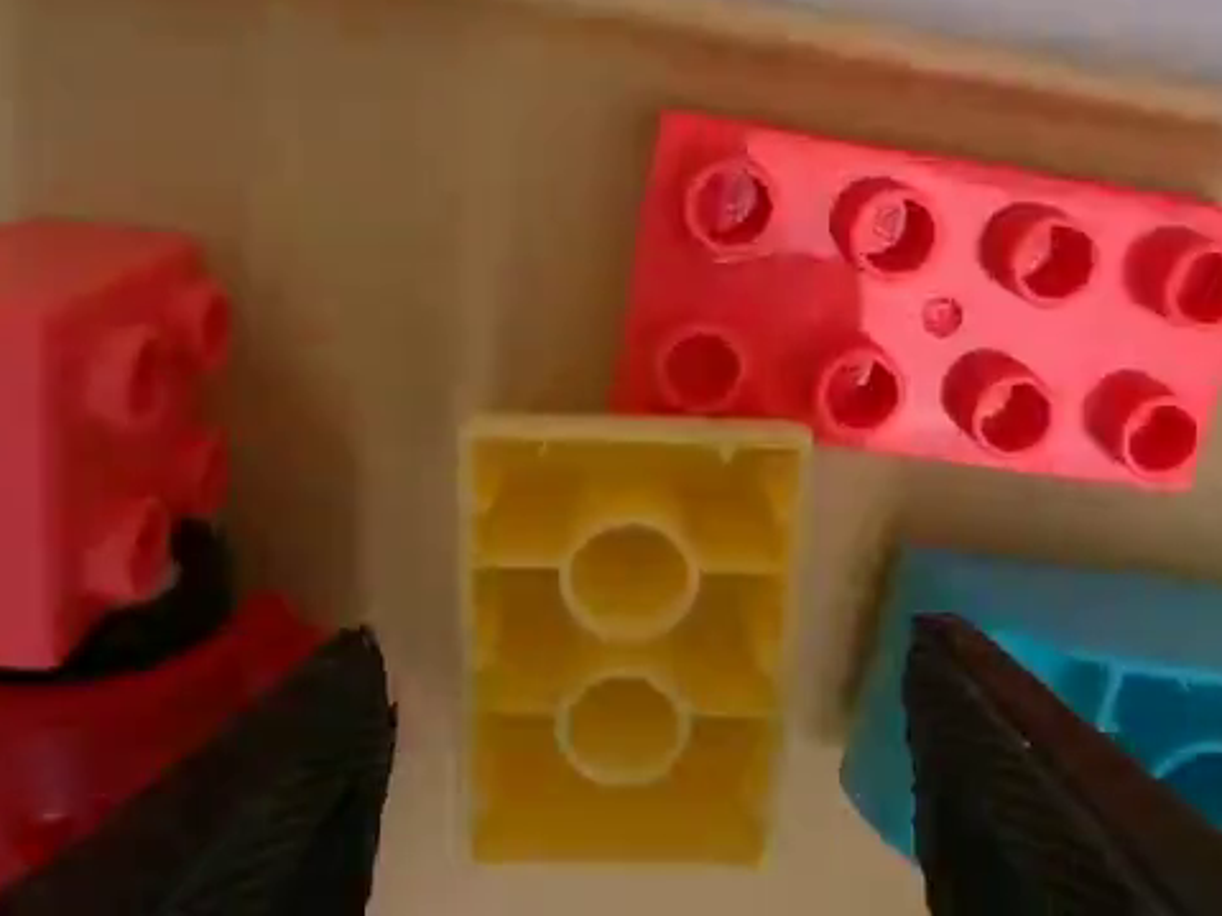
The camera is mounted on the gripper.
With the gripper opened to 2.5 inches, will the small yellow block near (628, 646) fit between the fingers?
Yep
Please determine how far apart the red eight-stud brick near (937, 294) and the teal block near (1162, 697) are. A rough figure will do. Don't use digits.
Two inches
